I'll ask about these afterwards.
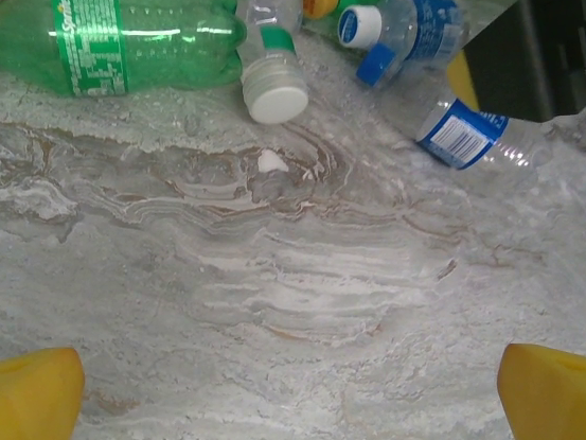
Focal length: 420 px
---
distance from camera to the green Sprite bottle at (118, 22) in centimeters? approximately 20.6 cm
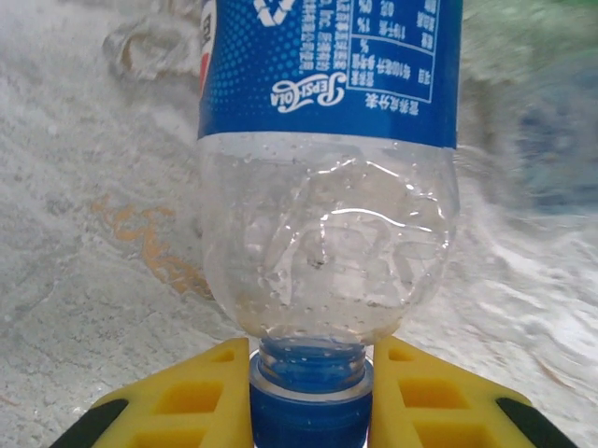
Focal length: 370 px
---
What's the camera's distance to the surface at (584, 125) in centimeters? approximately 16.9 cm
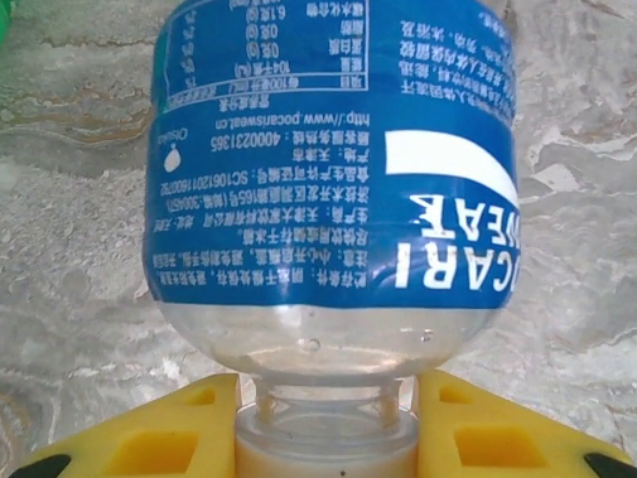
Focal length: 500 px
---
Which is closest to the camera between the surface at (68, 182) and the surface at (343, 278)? the surface at (343, 278)
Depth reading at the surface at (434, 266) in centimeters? approximately 6.5 cm
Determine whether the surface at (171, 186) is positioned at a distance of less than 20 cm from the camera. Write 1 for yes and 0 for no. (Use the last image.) 1
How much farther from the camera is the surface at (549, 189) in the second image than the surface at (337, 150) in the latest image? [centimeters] 10.3 cm
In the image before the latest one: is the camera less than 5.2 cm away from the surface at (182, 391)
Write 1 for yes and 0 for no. 0
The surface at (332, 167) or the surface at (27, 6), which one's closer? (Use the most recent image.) the surface at (332, 167)
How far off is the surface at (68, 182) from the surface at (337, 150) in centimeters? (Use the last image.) approximately 18.6 cm
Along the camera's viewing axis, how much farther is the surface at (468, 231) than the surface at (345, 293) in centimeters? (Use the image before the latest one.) approximately 8.8 cm
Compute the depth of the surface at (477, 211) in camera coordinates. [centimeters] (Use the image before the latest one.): approximately 15.6 cm
